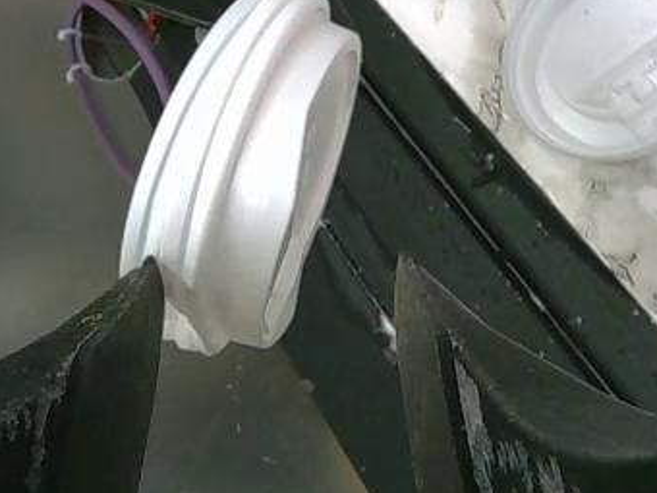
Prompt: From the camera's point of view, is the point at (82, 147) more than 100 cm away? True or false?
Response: false

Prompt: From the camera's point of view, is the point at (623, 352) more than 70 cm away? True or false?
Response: false

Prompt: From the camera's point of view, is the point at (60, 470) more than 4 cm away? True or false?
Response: true

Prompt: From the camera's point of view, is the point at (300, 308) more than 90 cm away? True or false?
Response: false

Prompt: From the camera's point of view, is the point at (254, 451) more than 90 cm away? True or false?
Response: false

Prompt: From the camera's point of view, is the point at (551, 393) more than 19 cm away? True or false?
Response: false

